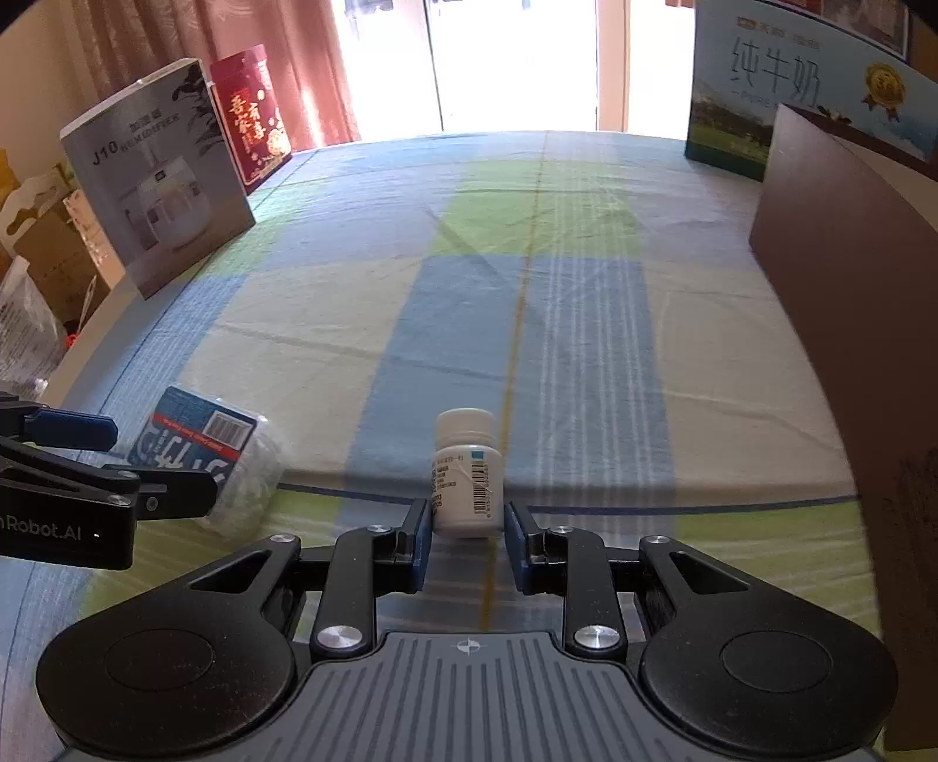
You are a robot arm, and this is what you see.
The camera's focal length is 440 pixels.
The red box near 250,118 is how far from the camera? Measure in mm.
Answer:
Depth: 368 mm.
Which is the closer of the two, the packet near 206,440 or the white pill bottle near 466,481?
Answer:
The white pill bottle is closer.
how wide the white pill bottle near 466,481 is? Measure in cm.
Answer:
Approximately 2.3 cm.
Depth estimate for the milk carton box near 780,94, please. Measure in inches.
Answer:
Approximately 9.9 in.
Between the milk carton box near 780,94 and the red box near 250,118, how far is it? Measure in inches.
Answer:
I'd say 21.7 in.
